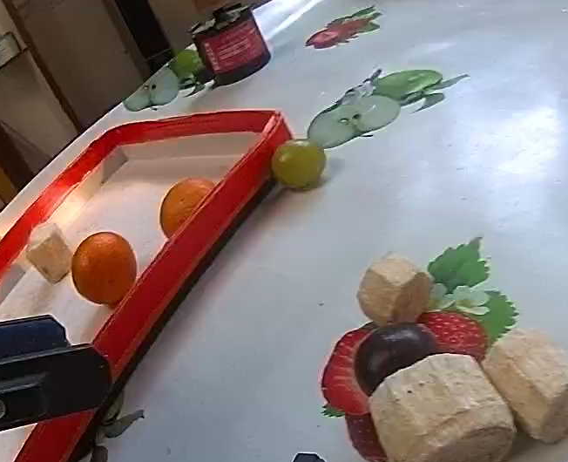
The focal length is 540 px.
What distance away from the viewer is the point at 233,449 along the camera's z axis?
179 millimetres

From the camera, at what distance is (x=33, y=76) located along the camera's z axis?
1.942 meters

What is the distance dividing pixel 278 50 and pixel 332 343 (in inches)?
14.44

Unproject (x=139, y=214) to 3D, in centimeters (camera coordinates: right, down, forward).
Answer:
(-9.4, -1.3, 34.1)

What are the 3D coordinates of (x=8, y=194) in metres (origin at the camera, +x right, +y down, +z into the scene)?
(-1.166, -0.195, 2.032)

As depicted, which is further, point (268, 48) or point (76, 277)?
point (268, 48)

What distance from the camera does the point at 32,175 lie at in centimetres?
204.0

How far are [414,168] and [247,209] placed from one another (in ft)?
0.295

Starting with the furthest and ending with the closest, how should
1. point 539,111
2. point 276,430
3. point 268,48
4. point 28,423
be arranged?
point 268,48
point 539,111
point 276,430
point 28,423

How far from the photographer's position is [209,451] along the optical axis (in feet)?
0.600

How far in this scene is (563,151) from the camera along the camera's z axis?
0.219m

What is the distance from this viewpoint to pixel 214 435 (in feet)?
0.616

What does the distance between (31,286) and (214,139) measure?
0.163 meters

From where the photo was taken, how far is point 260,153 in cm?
27.7

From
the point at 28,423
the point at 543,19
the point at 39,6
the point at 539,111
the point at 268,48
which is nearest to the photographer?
the point at 28,423

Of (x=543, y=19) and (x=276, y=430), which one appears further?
(x=543, y=19)

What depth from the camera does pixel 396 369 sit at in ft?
0.489

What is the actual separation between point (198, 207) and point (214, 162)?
103 millimetres

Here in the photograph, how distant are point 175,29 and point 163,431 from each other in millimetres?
1989

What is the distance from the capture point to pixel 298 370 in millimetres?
193

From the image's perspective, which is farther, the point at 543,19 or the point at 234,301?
the point at 543,19

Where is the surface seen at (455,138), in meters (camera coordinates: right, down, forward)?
(0.084, -0.049, 0.260)

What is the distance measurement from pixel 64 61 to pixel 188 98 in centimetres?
184.4
